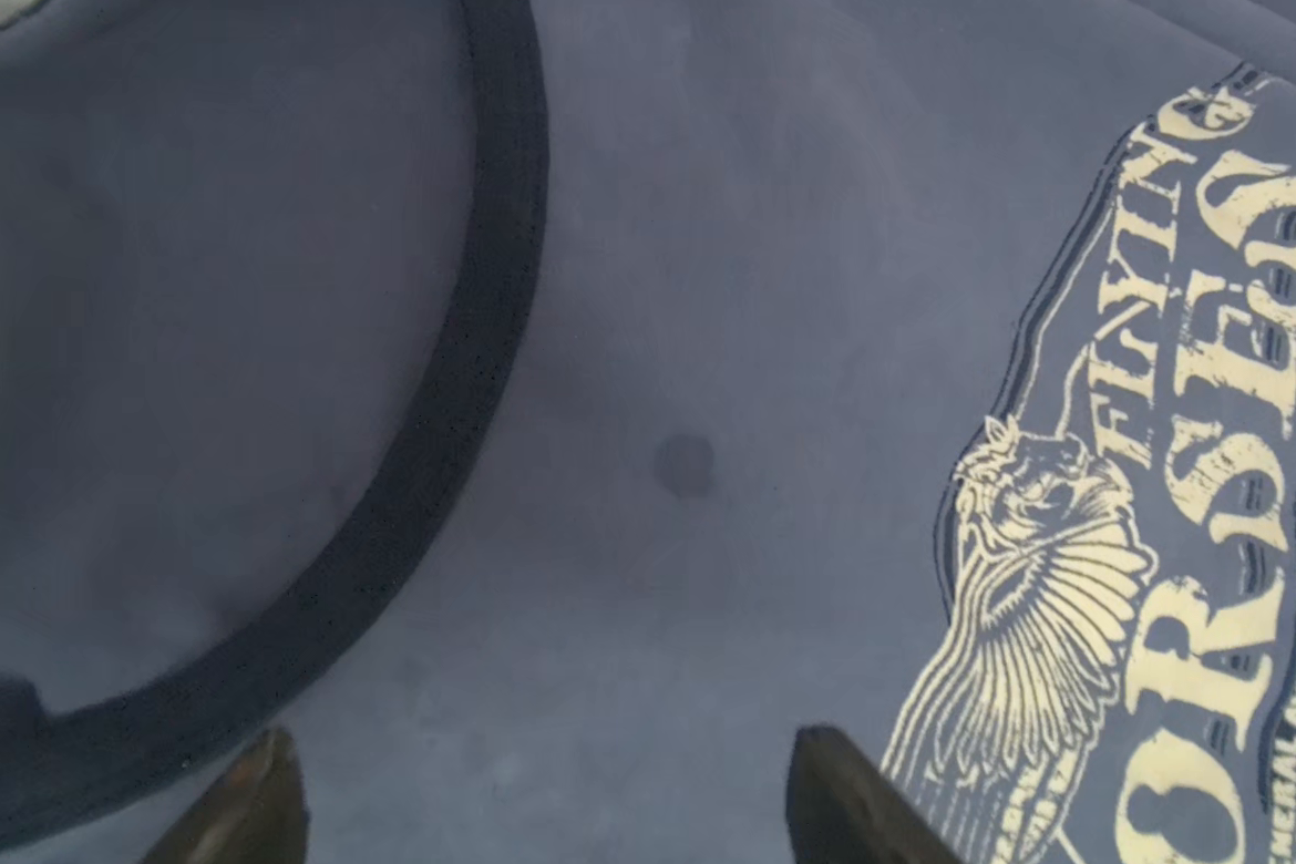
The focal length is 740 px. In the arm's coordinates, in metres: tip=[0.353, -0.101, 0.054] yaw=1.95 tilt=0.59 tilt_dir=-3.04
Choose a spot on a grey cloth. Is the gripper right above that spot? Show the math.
Grey cloth: at (1094, 411)
Going straight down, the gripper lands at: (507, 659)
Offset right in the picture ≈ 0.134 m
Offset up in the picture ≈ 0.045 m
Picture right, in the arm's axes = (cos(yaw), sin(yaw)) = (cos(1.95), sin(1.95)) = (-0.370, 0.929)
Picture up, in the arm's axes = (-sin(yaw), cos(yaw)) = (-0.929, -0.370)
Move = offset right × picture right + offset up × picture up = 0.134 × (-0.370, 0.929) + 0.045 × (-0.929, -0.370) = (-0.091, 0.108) m
New position = tip + move = (0.353, -0.101) + (-0.091, 0.108) = (0.262, 0.007) m
Length of the move = √((-0.091)² + 0.108²) = 0.141 m
Lined up (within 0.02 m)? 0.141 ≥ 0.02, so no
